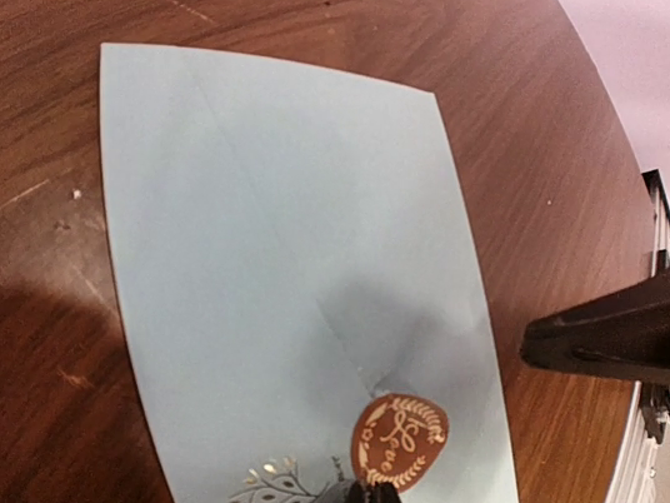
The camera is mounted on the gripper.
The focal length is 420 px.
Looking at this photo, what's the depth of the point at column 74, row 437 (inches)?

Approx. 2.4 inches

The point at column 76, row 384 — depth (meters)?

Approx. 0.065 meters

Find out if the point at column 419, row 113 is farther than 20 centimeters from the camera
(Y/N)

N

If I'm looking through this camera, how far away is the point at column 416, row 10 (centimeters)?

Approx. 15.3 centimeters

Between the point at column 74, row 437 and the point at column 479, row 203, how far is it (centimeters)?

Approx. 14.2 centimeters

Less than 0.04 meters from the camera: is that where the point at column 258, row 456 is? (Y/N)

N

